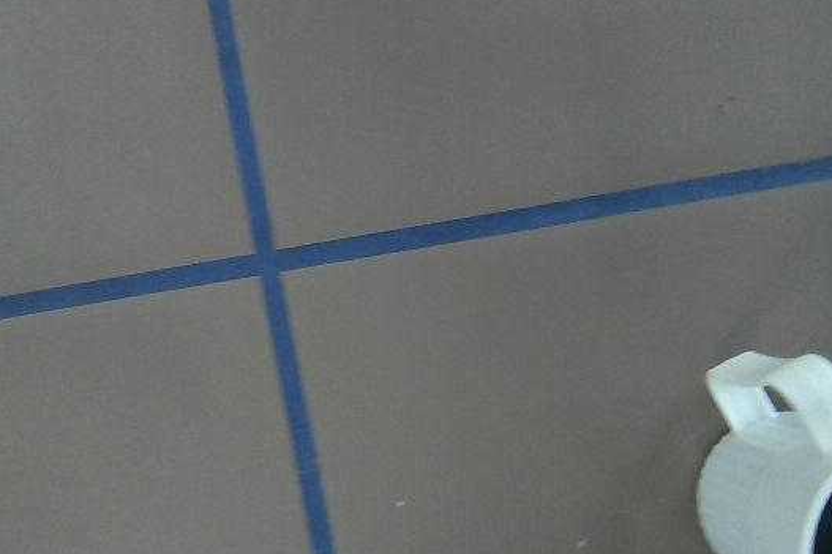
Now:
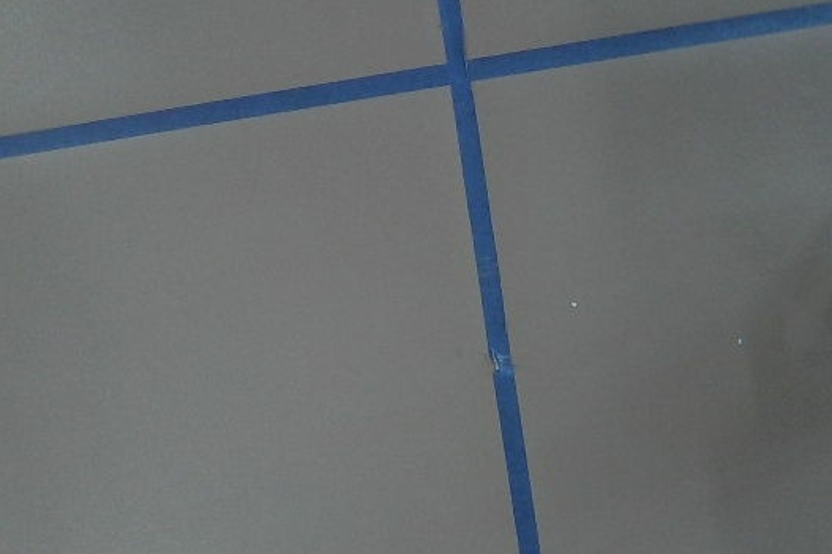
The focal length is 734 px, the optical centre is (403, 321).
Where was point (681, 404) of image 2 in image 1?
out of view
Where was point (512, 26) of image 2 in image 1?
[322, 216]
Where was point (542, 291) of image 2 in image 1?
[360, 491]
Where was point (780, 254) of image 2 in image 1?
[615, 451]
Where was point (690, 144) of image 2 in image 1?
[512, 334]
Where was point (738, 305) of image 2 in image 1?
[571, 506]
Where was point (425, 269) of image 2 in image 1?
[236, 468]
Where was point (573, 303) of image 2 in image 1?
[394, 504]
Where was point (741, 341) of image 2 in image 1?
[577, 546]
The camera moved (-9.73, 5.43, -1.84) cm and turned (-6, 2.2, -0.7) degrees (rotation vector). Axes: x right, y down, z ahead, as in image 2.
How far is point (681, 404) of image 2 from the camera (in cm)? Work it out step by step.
Match in image 1: out of view, so can't triangulate
Depth ≈ 34.7 cm
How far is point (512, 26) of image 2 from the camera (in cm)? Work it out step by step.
Match in image 1: (322, 216)
Lens distortion: small
Without the rotation = (322, 216) rotated by (6, -2.2, 0.7) degrees = (293, 134)
Disparity in x = 293 - 512 = -219 px
Pixels from centre = 293 - 403 = -110 px
Depth = (focal length * move right - pixels from centre * move ahead) / disparity = (734 * (-9.73) - (-110) * (-1.84)) / (-219) = (-7141.82 - 202.4) / (-219) = -7344.22 / (-219) = 33.5 cm
